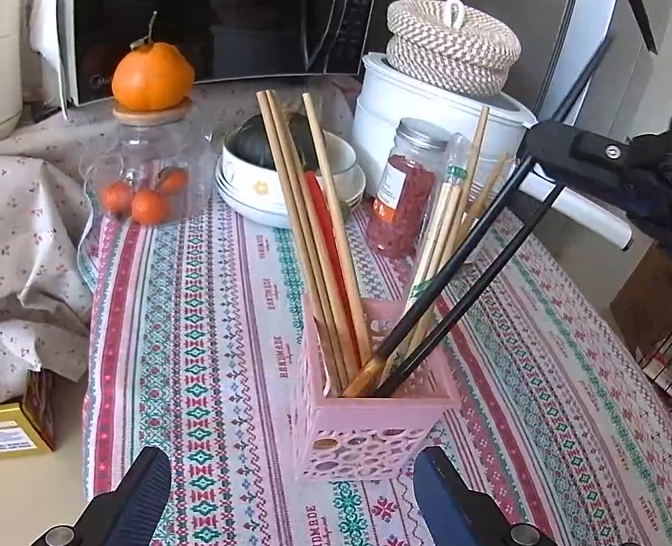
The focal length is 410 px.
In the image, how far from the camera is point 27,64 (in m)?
0.399

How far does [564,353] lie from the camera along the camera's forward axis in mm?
403

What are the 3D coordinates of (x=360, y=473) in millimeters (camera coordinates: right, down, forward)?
(18, 128, 243)

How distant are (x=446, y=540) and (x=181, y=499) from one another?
0.645 feet

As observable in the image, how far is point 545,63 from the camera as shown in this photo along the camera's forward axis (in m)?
0.566

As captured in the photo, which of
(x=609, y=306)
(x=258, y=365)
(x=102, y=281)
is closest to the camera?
(x=258, y=365)

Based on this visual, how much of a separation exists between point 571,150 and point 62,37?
1.536 feet

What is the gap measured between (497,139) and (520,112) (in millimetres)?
73

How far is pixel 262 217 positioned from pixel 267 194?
0.093 ft

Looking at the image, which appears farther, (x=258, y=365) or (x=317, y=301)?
(x=258, y=365)

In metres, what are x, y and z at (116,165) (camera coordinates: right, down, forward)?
(-0.214, -0.117, 0.360)

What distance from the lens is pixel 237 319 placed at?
0.337m

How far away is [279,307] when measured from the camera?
36.0 centimetres

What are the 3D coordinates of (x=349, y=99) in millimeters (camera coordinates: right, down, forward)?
(30, -333, 731)

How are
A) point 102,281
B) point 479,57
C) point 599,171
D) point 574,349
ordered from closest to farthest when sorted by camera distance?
point 599,171 → point 102,281 → point 479,57 → point 574,349

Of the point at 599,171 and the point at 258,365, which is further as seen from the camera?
the point at 258,365

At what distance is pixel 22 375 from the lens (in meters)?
0.448

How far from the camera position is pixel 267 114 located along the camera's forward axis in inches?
7.65

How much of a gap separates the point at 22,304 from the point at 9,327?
38mm

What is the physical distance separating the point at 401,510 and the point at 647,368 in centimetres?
53.3

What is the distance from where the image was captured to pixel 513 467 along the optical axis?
0.279 metres

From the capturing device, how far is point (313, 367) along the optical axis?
0.194m

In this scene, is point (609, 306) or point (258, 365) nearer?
point (258, 365)
